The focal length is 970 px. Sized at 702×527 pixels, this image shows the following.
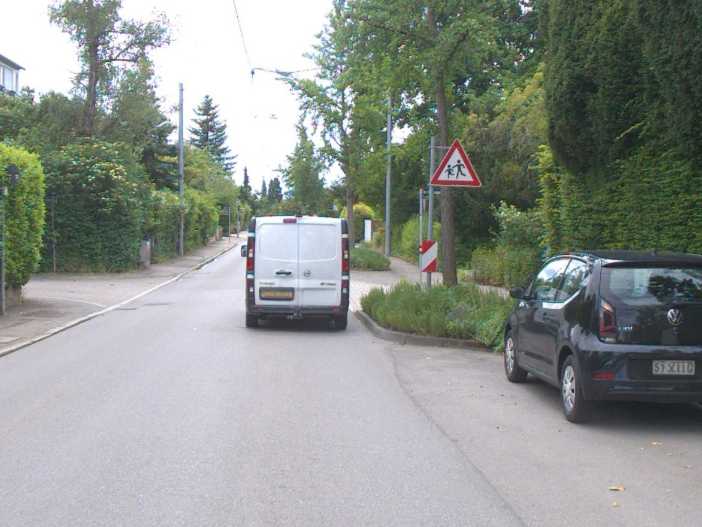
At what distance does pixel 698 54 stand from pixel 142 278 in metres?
25.5

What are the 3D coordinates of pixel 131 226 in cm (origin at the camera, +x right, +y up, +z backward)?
(-833, 135, -3634)

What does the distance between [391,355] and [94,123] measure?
86.9 feet

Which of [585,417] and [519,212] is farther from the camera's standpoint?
[519,212]

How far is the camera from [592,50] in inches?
670

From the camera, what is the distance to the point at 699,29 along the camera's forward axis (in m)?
11.9

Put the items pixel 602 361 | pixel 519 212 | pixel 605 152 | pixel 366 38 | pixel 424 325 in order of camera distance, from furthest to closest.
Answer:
pixel 519 212 → pixel 605 152 → pixel 366 38 → pixel 424 325 → pixel 602 361

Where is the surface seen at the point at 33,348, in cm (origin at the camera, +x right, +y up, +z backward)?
(-480, -122, -1448)

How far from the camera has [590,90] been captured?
59.5 feet

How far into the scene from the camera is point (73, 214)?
33.6 meters

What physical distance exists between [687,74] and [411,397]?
5753mm

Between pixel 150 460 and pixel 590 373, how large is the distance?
3821 mm

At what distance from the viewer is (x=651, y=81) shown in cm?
1509

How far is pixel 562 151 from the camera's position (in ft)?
64.4

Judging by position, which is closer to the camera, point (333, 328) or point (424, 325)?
point (424, 325)

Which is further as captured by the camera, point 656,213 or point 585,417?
point 656,213

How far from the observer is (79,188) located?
111 ft

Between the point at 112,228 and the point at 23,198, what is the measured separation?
1568 cm

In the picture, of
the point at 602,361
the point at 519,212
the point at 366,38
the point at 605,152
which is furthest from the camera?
the point at 519,212

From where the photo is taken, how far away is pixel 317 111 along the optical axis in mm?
42515

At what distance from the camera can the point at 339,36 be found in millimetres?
15770

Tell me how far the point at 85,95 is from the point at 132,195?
13.1 ft

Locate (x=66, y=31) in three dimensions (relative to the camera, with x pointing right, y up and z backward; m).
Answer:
(-10.47, 8.13, -35.06)
